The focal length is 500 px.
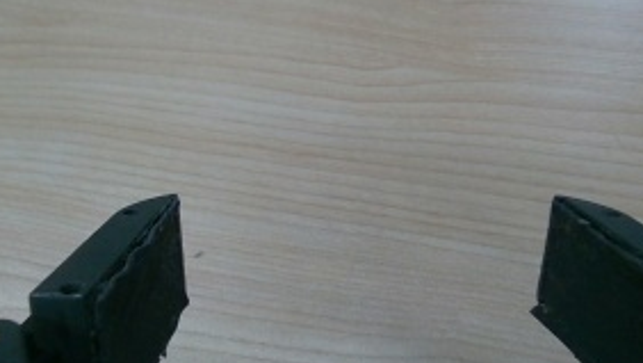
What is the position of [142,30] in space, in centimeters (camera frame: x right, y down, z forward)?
(-8.1, -6.8, 22.5)

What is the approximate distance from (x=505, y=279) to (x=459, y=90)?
0.079m

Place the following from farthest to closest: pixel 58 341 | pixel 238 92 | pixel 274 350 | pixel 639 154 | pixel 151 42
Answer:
pixel 151 42 → pixel 238 92 → pixel 639 154 → pixel 274 350 → pixel 58 341

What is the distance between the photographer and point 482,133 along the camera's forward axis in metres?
0.177

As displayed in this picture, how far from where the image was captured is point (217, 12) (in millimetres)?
230

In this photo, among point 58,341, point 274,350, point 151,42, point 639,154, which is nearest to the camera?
point 58,341

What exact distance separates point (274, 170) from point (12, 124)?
0.109 m

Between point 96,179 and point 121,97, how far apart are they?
1.64 inches

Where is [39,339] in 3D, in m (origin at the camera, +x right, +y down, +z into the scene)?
(-0.036, 0.020, 0.062)

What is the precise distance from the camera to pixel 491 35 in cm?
20.9

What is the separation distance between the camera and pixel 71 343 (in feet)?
0.205

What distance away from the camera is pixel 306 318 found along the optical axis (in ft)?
0.456

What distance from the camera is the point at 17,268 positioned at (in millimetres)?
154

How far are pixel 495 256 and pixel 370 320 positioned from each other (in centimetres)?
4.3

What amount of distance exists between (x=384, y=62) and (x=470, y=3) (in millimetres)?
56

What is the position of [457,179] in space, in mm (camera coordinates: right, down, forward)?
(45, -1, 165)

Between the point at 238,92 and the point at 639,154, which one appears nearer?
the point at 639,154

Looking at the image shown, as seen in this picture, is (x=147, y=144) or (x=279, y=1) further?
(x=279, y=1)

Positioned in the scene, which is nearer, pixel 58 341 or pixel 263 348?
pixel 58 341

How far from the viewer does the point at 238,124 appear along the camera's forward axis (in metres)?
0.186

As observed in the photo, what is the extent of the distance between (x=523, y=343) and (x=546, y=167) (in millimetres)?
63

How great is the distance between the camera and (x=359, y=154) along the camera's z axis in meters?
0.174

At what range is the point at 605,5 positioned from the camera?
0.711 feet
